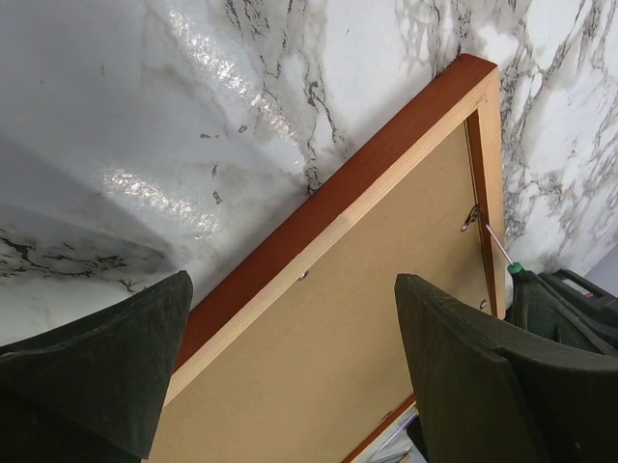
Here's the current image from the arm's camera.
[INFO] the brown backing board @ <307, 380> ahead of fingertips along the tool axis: 1.5 cm
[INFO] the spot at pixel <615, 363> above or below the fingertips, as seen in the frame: Below
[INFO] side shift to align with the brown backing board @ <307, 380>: Right 0.3 cm
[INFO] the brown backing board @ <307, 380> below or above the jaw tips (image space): Below
